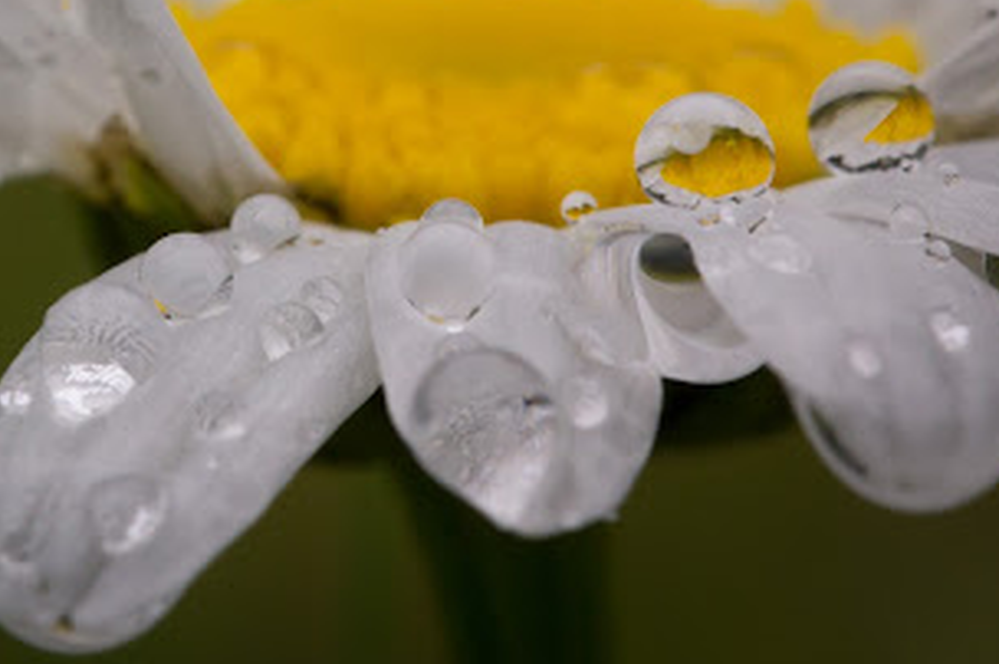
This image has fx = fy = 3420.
The estimated distance from the yellow pollen disc located at column 514, row 87 to the wet white petal located at column 156, row 438 is 18 millimeters.
